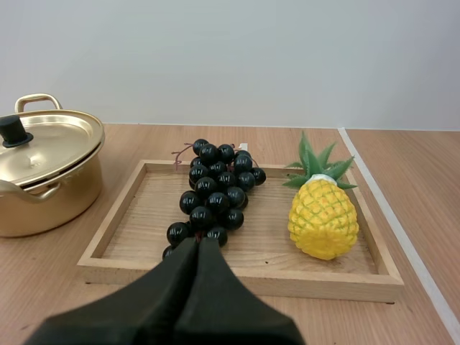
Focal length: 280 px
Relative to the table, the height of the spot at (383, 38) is 141mm.
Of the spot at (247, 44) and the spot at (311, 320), the spot at (311, 320) is lower.
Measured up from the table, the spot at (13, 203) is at 55mm.
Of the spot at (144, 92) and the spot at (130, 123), the spot at (144, 92) is higher.
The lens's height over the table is 218mm.
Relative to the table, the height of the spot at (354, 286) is 18mm.
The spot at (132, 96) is 51mm above the table.
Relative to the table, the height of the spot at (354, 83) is 77mm.
